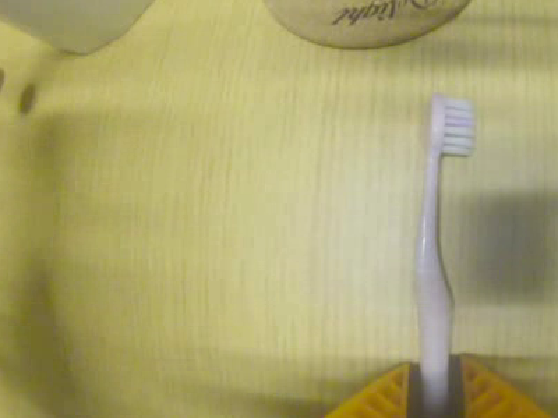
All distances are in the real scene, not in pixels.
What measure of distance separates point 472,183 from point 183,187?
105 millimetres

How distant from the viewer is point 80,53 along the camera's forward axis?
19.6 cm

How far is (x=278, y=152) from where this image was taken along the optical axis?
6.19 inches

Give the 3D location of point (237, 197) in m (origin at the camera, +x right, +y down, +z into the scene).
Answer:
(-0.015, -0.005, 0.161)

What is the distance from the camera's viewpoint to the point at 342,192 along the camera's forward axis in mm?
149

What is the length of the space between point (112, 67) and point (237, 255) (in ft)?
0.373

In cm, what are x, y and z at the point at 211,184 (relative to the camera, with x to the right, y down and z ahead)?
(-2.5, -1.0, 16.5)

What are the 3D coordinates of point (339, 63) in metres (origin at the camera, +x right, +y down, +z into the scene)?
(0.019, -0.059, 0.152)

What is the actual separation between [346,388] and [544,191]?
10.3 centimetres

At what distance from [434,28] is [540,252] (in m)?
0.097

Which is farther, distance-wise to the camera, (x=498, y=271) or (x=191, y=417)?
(x=191, y=417)

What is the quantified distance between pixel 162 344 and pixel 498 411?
126 millimetres

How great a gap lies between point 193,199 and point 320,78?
6.8cm

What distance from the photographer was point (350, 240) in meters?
0.147

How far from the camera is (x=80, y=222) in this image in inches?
7.39

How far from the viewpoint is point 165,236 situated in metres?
0.171

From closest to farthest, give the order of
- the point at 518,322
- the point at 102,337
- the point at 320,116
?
1. the point at 518,322
2. the point at 320,116
3. the point at 102,337

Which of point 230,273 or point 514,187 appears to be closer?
point 514,187

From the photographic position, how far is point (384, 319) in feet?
0.465

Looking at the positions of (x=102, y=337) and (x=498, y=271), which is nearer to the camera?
(x=498, y=271)

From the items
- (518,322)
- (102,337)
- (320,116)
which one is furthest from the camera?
(102,337)

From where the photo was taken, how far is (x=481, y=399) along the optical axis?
10.9 centimetres

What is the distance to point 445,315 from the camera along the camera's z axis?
13.3cm
